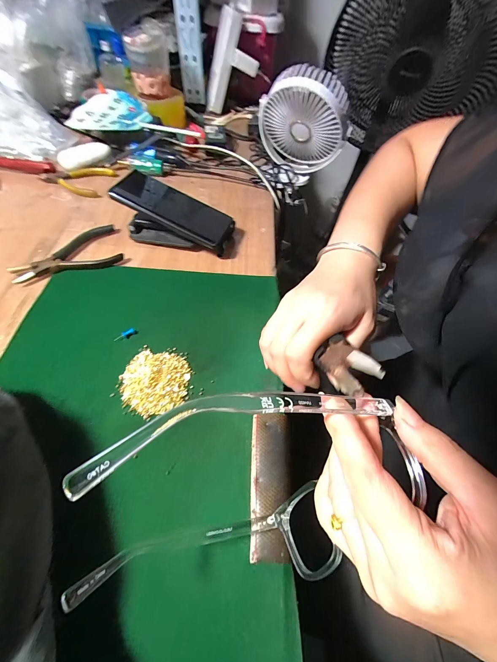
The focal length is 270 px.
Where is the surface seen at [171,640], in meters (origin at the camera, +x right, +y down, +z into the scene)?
(-0.056, 0.225, 0.196)

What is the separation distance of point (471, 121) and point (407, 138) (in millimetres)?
57

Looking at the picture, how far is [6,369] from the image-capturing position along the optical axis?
11.64 inches

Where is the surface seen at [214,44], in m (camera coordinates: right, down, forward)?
(-0.089, -0.745, 0.698)

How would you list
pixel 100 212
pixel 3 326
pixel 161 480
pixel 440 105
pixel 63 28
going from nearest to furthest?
pixel 161 480 < pixel 3 326 < pixel 100 212 < pixel 63 28 < pixel 440 105

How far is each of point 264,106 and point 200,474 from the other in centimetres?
55.6

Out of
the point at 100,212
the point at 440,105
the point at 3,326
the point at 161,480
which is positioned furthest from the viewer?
the point at 440,105

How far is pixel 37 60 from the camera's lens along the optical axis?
590 millimetres

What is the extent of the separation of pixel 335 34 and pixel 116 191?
2.215 feet

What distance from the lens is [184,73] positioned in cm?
63.3

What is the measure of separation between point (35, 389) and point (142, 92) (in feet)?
2.15

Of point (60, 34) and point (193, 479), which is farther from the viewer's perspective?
point (60, 34)

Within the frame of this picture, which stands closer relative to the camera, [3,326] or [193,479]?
[193,479]

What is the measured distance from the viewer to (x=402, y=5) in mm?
533

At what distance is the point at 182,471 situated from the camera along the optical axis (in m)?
0.25

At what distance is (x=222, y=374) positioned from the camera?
0.994 ft

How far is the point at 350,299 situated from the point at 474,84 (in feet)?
2.86

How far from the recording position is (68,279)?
0.36m

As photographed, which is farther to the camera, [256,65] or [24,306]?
[256,65]

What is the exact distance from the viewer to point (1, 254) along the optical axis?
390mm

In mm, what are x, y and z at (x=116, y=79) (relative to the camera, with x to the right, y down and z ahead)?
(-326, -619, 663)

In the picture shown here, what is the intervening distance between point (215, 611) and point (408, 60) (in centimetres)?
100.2

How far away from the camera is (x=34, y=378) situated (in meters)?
0.29
